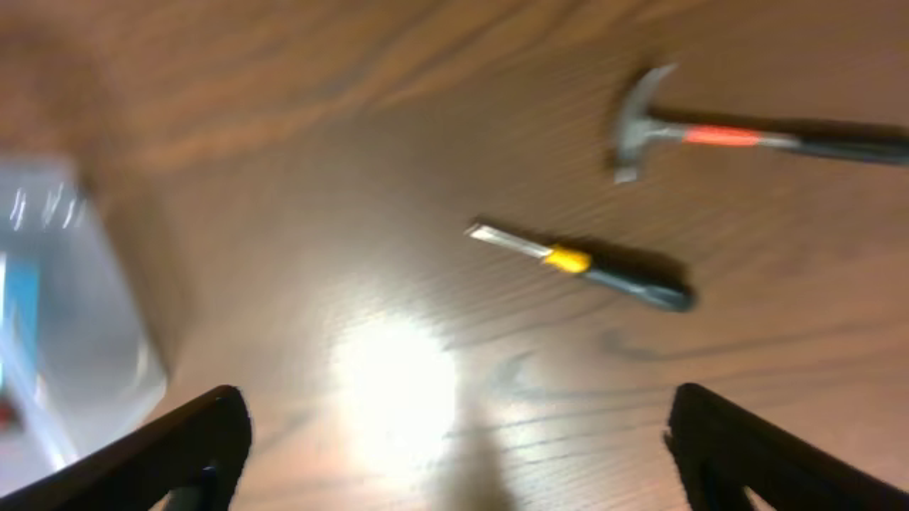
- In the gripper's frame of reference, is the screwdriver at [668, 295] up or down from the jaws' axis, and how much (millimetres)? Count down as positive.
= 70
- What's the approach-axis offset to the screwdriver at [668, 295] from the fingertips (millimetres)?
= 175
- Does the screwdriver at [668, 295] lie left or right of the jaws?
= right
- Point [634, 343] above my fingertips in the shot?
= yes
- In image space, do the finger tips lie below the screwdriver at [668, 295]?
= yes
